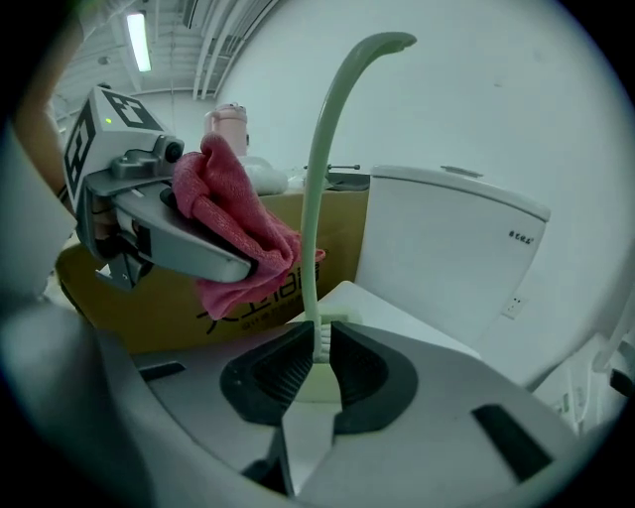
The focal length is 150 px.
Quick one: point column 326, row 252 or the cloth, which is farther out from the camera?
point column 326, row 252
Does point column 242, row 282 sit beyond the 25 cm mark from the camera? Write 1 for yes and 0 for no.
0
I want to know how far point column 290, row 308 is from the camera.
approximately 42.8 cm
